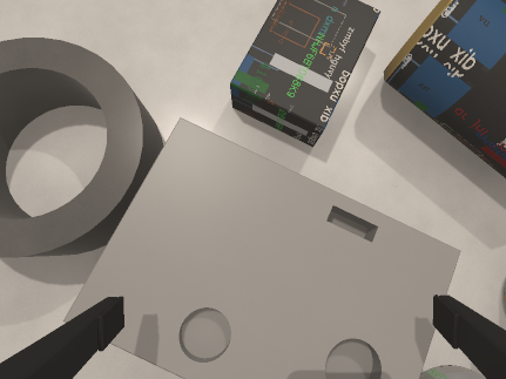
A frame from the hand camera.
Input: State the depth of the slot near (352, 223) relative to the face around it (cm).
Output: 1.4
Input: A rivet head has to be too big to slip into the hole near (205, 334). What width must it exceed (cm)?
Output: 2.1
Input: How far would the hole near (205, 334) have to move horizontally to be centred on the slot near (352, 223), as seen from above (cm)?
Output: 7.8
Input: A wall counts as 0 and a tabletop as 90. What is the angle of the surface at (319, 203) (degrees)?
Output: 90
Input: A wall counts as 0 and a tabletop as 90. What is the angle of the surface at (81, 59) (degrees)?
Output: 90
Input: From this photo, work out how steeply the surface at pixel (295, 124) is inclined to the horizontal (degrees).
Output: 90
